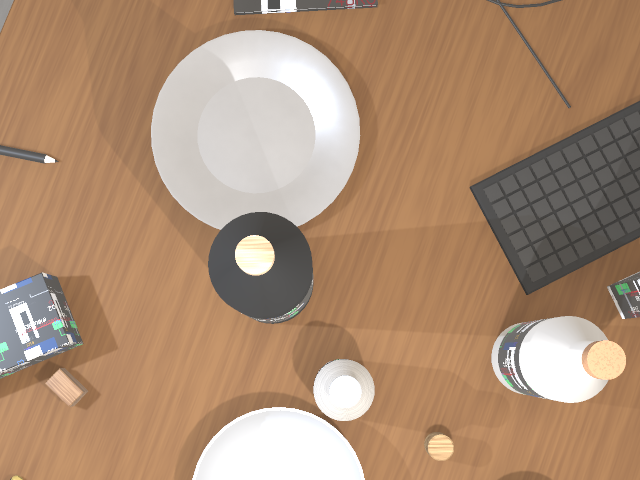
<question>Quick sanity check: the block at (66, 387) more than 2.5m out from the camera? Return a boolean.</question>
<answer>false</answer>
<question>Quick sanity check: the bottle at (343, 389) more than 0.44m out from the camera? Return a boolean.</question>
<answer>true</answer>
<question>Quick sanity check: the plate at (255, 129) more than 2.1m out from the camera? Return a boolean.</question>
<answer>false</answer>
<question>Quick sanity check: the point at (530, 441) more than 0.4m out from the camera? Return a boolean.</question>
<answer>true</answer>
<question>Quick sanity check: the point at (285, 112) more than 0.5m out from the camera? Return a boolean.</question>
<answer>true</answer>
<question>Quick sanity check: the point at (546, 46) more than 0.68m out from the camera? Return a boolean.</question>
<answer>true</answer>
